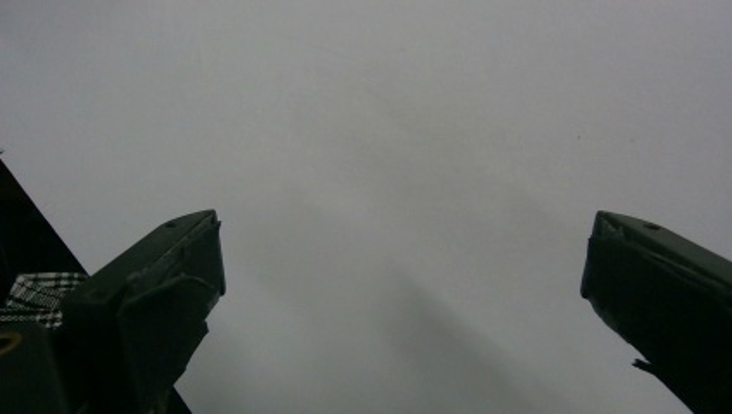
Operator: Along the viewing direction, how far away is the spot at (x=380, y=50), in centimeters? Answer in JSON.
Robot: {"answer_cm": 21.8}
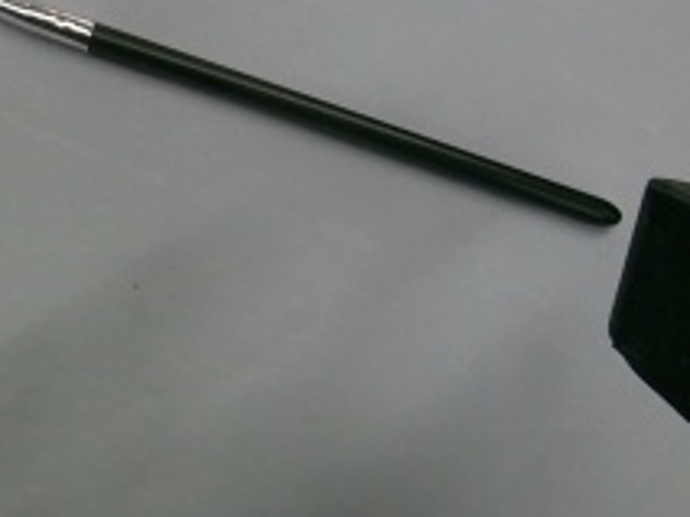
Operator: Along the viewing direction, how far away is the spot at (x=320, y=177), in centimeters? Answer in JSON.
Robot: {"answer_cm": 14.7}
